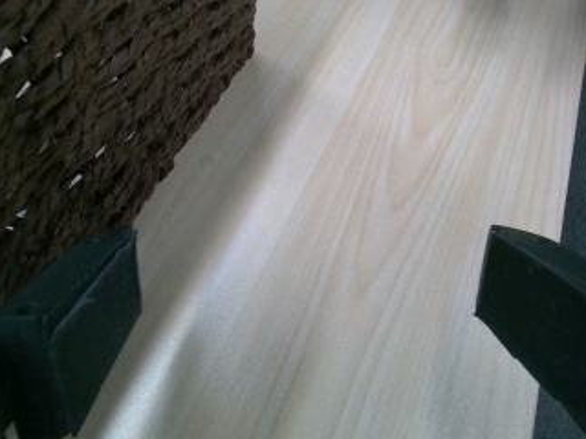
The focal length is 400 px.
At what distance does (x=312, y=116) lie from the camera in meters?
0.185

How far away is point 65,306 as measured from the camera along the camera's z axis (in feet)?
0.201

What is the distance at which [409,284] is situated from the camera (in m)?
0.155

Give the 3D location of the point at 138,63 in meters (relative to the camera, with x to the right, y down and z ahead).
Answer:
(-0.045, -0.045, 0.111)

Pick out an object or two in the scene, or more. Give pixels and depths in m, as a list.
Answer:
- basket [19, 117]: 0.077 m

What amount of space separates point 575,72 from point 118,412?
0.273 meters

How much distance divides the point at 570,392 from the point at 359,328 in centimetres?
7.7

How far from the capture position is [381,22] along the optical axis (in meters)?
0.222

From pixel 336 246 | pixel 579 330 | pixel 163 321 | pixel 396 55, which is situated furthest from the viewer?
pixel 396 55

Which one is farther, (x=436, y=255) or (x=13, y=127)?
(x=436, y=255)

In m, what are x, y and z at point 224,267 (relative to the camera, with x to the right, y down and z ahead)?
(-0.026, 0.018, 0.147)

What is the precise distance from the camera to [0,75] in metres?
0.069

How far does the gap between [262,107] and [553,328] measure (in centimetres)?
14.4

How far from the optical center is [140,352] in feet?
0.424

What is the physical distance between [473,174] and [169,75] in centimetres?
13.6

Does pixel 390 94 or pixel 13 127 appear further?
pixel 390 94

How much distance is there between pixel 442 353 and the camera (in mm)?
145

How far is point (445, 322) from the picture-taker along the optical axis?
150 millimetres
